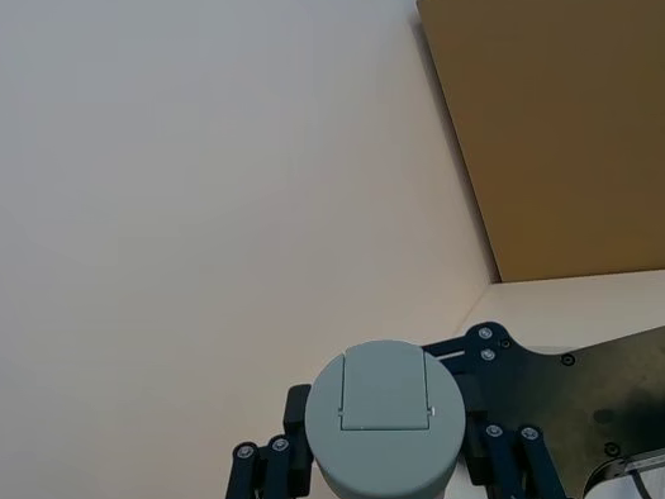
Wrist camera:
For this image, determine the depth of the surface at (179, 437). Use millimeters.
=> 444 mm
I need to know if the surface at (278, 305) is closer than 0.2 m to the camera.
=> No
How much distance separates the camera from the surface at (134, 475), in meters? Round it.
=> 0.41 m
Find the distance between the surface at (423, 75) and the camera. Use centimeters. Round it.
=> 82 cm
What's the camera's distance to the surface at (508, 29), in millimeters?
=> 745 mm
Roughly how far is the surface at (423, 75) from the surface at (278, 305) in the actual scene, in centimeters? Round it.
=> 50 cm
